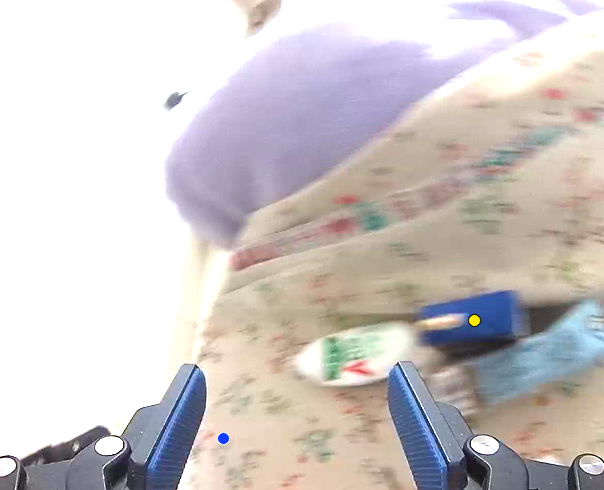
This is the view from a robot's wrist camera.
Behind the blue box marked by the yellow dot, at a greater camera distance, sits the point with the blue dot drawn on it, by 12.5cm.
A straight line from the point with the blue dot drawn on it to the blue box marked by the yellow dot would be 27.2cm long.
